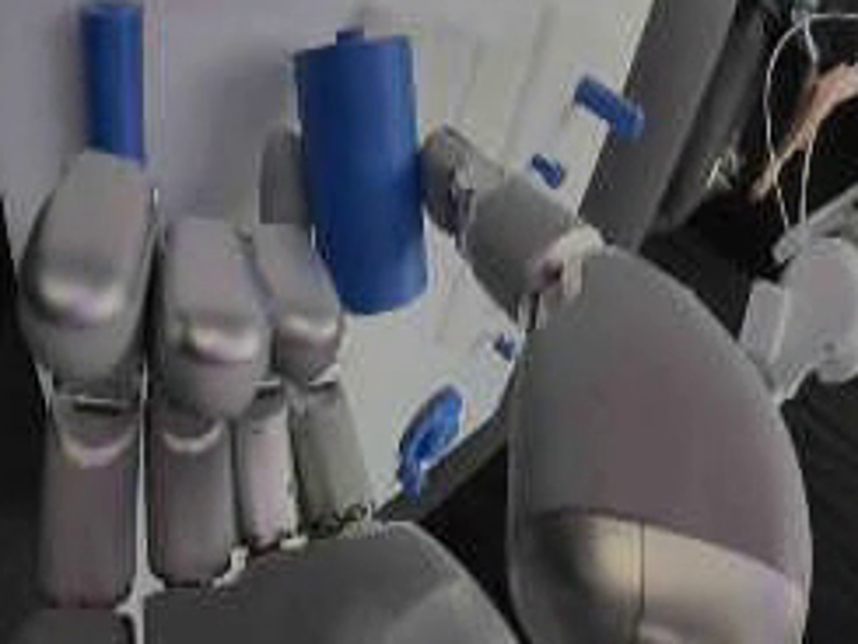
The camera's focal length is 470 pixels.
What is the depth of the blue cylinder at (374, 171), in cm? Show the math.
True span ≈ 3.2 cm
Opposite edges: (307, 177), (419, 168)
Apparent span = √((419 − 307)² + (177 − 168)²) = 112 px
Distance = focal length × true span / apparent span = 470 × 3.2 / 112 = 13.4 cm
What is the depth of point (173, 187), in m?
0.134
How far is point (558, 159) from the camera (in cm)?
30.2
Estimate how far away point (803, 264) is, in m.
0.334
